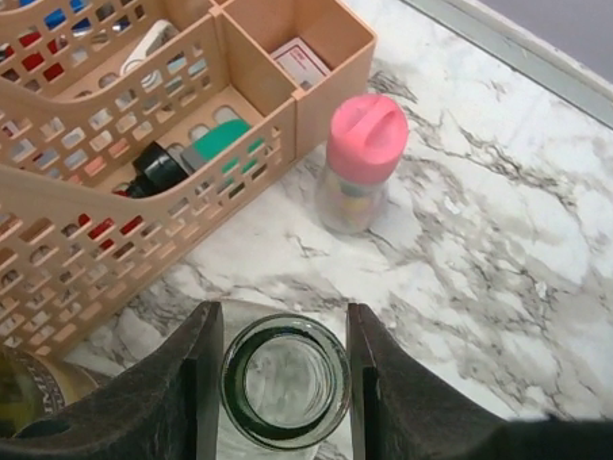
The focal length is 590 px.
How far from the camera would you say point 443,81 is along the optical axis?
464mm

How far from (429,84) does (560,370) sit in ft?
0.765

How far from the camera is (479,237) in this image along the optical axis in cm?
42.4

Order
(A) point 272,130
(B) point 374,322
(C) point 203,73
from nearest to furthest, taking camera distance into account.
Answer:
(B) point 374,322, (A) point 272,130, (C) point 203,73

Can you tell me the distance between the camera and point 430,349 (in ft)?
1.307

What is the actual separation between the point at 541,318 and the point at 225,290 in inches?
8.72

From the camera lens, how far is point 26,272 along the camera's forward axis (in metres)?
0.281

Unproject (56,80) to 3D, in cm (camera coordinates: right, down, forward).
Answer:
(-18.5, -11.0, 43.5)

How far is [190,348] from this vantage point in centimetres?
11.0

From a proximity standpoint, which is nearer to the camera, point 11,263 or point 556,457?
point 556,457

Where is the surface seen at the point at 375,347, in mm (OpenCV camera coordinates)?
(13, 22, 110)

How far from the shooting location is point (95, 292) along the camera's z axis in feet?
1.186

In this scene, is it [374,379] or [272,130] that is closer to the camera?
[374,379]

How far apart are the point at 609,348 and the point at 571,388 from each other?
0.041 meters

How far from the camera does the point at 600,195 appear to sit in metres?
0.437

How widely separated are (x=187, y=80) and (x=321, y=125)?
0.321 feet

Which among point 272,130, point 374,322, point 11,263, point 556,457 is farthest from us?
point 272,130

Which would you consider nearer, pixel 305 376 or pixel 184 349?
pixel 184 349

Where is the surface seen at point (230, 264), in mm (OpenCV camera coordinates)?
(-53, 24, 414)

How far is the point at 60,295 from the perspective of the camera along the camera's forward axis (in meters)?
0.327

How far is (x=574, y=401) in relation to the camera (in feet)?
1.278

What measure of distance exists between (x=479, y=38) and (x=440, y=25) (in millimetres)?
34

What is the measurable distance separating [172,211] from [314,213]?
0.110m
